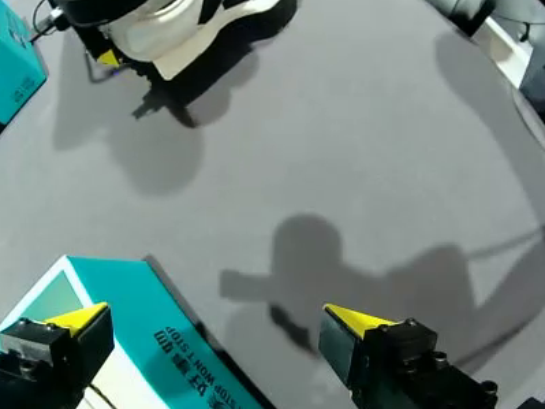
- Of the surface at 400,309 and the surface at 206,374, which is a longer way from the camera? Tell me briefly.
- the surface at 400,309
- which is deeper the surface at 448,235 or the surface at 387,62
Tell me briefly.
- The surface at 387,62 is more distant.
- Let me check the distance from the surface at 387,62 to the surface at 275,147. Tell me briefly.
- Approximately 8.2 inches.
- How far away from the viewer does the surface at 189,293 sit? Tell me briefly.
- Maybe 11.7 inches.
- Find the distance between the surface at 220,10 and the camera. Tell me briefly.
- The depth is 10.5 inches.
- Estimate the camera's range to the surface at 275,147. Tell me briefly.
- Looks like 12.9 inches.
- How far is the surface at 400,309 away from the surface at 189,293? Tell me briefly.
- 9.4 inches
